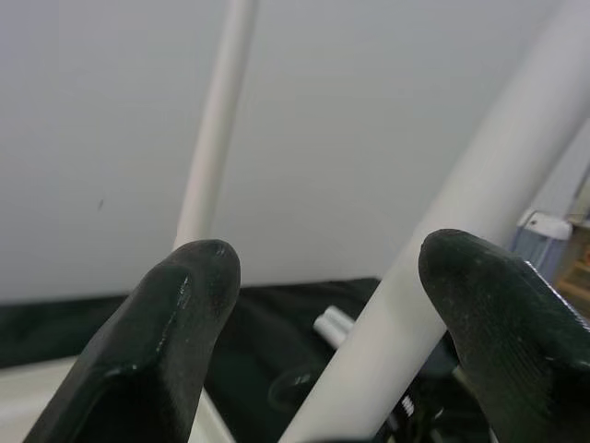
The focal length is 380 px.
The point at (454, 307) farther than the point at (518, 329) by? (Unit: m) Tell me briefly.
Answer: Depth difference is 0.021 m.
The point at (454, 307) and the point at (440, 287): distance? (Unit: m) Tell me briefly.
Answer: Approximately 0.008 m.
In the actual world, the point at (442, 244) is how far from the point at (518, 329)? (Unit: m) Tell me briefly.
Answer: Approximately 0.032 m.
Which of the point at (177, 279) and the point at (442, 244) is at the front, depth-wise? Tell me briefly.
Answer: The point at (177, 279), by the look of it.
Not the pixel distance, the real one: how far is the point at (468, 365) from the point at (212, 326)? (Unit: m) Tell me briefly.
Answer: 0.056 m
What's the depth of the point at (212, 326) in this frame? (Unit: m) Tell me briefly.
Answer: 0.084 m, roughly.
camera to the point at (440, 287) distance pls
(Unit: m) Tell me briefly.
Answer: Estimated at 0.092 m.
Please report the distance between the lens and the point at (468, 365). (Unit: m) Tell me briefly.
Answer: Close to 0.078 m.
